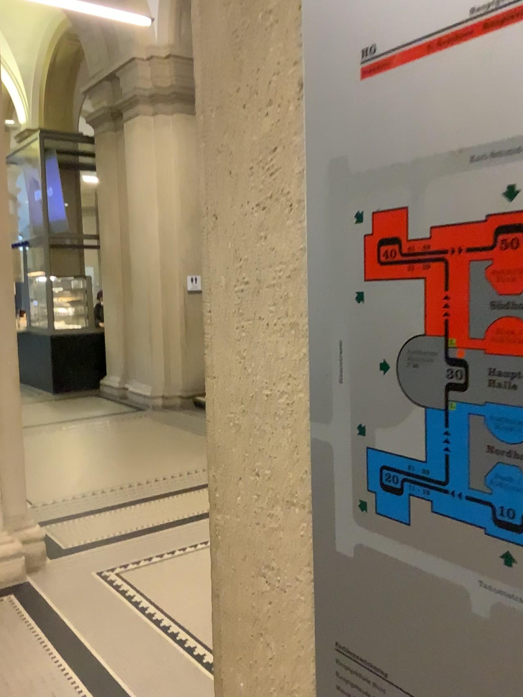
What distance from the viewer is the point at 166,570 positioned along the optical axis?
374cm

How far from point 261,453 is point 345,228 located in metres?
0.26

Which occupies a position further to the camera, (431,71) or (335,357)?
(335,357)

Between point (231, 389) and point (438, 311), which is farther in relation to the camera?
point (231, 389)

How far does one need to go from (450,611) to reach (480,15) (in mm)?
416

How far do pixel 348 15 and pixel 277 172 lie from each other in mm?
154

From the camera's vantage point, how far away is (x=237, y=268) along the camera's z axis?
0.69 meters

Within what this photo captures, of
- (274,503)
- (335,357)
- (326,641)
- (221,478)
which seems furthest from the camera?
(221,478)

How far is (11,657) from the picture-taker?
9.59 ft

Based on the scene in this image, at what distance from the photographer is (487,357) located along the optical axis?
0.45m

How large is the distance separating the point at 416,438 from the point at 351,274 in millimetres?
143

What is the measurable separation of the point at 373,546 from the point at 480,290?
24 centimetres

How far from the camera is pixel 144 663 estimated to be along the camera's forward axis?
112 inches

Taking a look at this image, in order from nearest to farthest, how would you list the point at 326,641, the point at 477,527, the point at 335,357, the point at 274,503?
1. the point at 477,527
2. the point at 335,357
3. the point at 326,641
4. the point at 274,503

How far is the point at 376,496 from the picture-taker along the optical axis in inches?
21.4

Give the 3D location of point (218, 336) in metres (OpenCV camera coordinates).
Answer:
(-0.05, -0.01, 0.73)

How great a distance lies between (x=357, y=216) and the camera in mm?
538

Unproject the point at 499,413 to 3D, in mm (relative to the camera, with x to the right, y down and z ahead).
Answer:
(160, 44, 443)

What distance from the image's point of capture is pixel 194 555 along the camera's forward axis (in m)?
3.93

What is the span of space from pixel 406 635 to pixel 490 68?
0.43m

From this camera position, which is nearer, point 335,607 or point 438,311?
point 438,311

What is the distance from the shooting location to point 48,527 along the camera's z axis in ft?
14.4

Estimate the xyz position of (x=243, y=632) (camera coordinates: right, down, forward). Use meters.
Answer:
(-0.02, 0.32, 0.75)
